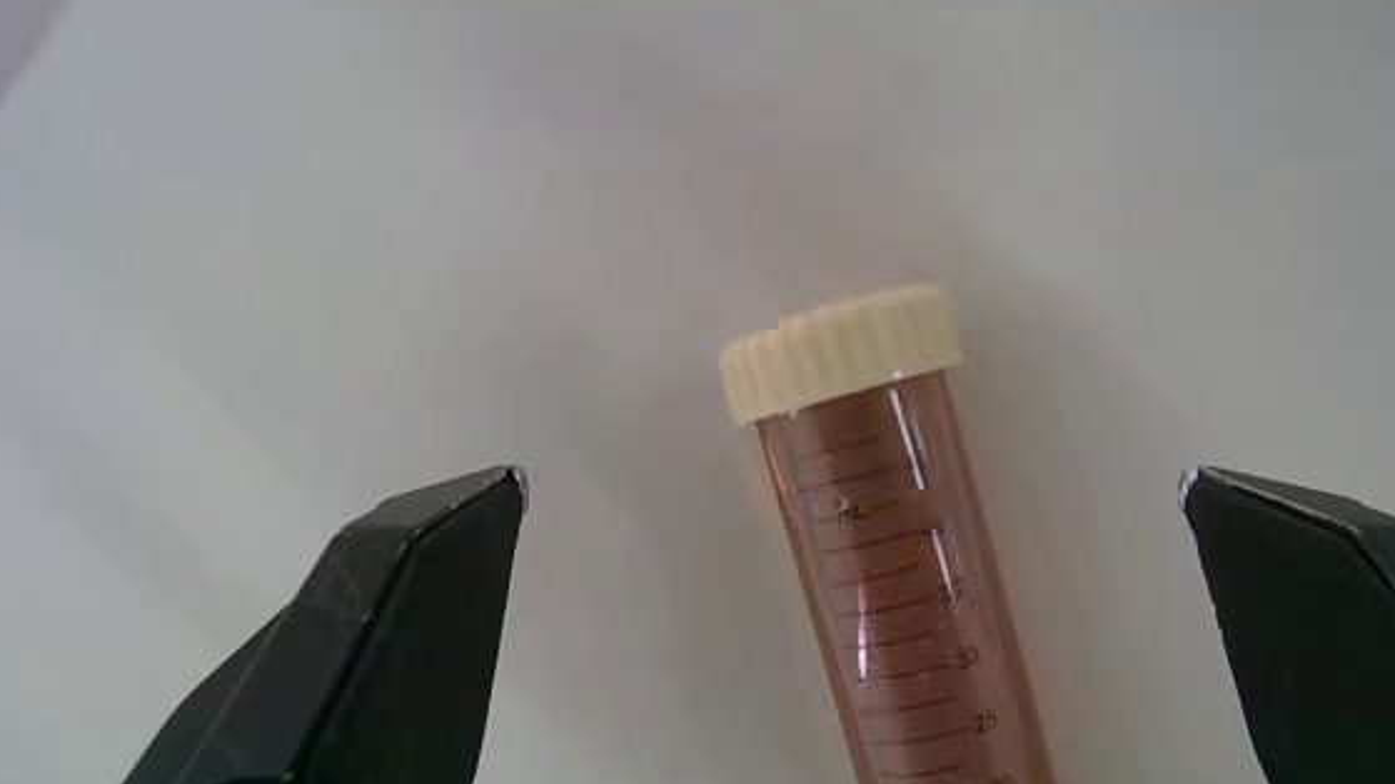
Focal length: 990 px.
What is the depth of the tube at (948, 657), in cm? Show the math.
Real span ≈ 2.8 cm
Opposite edges: (831, 684), (1018, 642)
Span in pixels = sqrt((1018 - 831)^2 + (684 - 642)^2) = 192 px
Depth = focal length * real span / span in pixels = 990 * 2.8 / 192 = 14.4 cm
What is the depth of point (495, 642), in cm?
9.2
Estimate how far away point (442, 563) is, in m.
0.078
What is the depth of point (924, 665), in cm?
13.5
